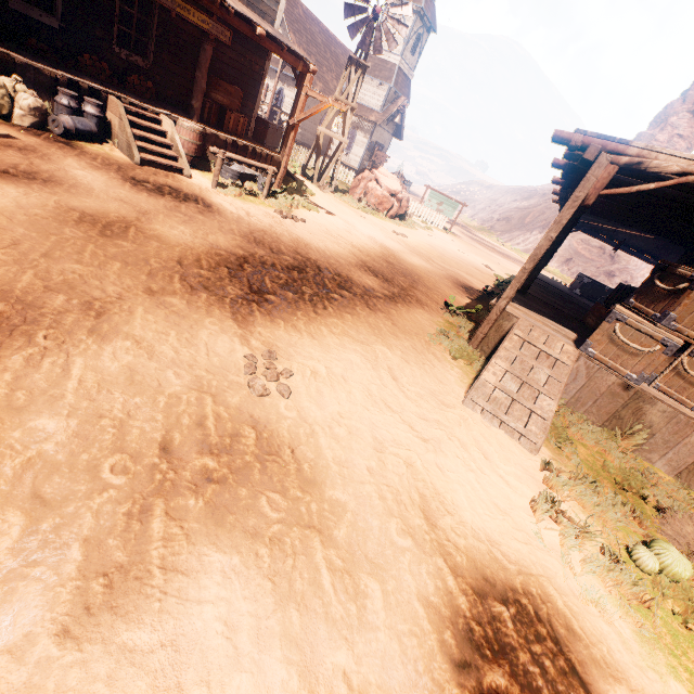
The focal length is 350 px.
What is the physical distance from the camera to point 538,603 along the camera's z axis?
103 inches

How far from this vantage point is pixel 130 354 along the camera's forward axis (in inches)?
117

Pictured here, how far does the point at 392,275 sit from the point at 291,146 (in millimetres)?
5638

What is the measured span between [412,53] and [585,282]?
28.2 metres

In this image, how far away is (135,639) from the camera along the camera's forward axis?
5.14ft

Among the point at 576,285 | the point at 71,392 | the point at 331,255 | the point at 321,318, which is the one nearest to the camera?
the point at 71,392

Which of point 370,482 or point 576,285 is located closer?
point 370,482

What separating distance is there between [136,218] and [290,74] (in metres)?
29.8

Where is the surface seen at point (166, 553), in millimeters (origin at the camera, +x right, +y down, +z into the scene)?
(-981, 1123, 1886)

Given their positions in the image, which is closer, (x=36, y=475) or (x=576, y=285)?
(x=36, y=475)

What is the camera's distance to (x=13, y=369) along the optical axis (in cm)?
242

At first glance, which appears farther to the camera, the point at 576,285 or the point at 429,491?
the point at 576,285

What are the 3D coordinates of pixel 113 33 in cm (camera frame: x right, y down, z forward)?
(-591, -794, 877)

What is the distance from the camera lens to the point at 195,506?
2.16 m

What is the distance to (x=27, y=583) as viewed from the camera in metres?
1.57

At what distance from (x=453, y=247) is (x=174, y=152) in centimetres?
1544

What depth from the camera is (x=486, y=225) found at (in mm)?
60156

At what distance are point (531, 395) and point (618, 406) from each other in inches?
74.0

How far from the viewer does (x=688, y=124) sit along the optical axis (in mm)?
60594

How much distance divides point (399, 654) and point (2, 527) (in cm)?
217

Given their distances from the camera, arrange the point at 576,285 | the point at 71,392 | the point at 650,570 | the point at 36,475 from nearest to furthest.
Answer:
the point at 36,475
the point at 71,392
the point at 650,570
the point at 576,285

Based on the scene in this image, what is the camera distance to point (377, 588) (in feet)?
7.14

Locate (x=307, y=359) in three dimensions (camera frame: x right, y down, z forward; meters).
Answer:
(-0.46, 0.15, 4.06)
